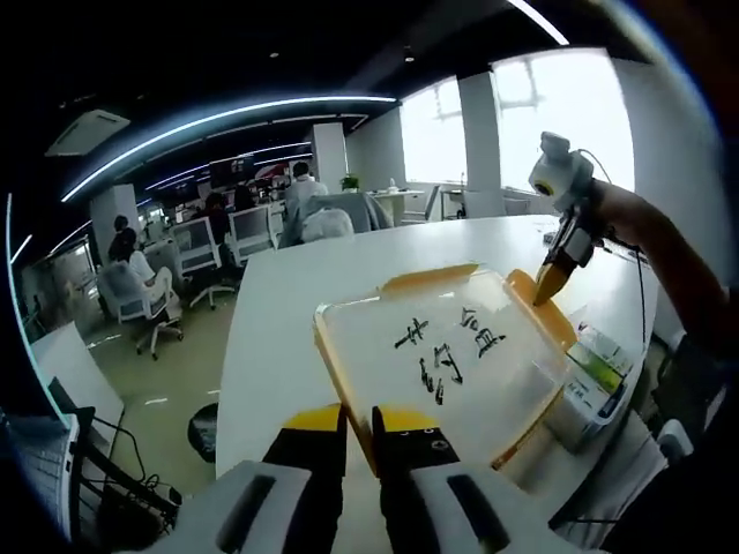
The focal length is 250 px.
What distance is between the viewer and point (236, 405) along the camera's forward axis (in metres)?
0.307

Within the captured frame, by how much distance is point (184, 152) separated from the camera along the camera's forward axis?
3.697 m

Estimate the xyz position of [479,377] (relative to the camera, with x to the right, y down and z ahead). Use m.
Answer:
(0.081, 0.061, 0.153)

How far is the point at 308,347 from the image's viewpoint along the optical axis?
429mm

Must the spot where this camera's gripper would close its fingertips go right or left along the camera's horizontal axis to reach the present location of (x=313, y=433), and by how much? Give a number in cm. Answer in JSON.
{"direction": "left", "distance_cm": 1.8}

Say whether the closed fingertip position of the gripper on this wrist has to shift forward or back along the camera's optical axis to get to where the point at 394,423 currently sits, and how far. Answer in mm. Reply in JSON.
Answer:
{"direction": "back", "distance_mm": 34}

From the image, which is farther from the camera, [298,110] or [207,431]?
[298,110]

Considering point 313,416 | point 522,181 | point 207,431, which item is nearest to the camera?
point 313,416

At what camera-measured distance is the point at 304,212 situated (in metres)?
1.406

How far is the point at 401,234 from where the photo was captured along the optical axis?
1.099 metres

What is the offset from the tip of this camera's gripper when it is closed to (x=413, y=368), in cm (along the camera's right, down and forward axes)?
(3.5, 0.0, 3.1)

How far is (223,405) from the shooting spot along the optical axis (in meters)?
0.305

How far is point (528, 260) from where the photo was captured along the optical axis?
2.337ft

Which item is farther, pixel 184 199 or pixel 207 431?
pixel 184 199

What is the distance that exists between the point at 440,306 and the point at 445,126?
4061mm

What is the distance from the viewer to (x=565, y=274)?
21.0 centimetres

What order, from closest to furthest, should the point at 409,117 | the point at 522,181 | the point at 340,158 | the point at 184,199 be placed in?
the point at 522,181 → the point at 184,199 → the point at 409,117 → the point at 340,158

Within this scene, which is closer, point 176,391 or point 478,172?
point 176,391

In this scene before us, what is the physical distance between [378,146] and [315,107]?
1720 millimetres

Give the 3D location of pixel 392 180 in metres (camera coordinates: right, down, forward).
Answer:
(0.427, -1.829, 3.675)

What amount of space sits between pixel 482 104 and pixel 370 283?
3254mm

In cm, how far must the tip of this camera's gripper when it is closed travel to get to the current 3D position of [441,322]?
9.4

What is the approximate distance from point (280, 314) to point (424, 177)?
13.866 feet

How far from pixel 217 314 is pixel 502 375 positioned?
8.512 ft

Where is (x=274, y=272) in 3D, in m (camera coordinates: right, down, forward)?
(-0.318, -0.068, 0.804)

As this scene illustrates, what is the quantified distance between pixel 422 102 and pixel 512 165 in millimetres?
2229

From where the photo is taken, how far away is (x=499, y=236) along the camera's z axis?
99.6cm
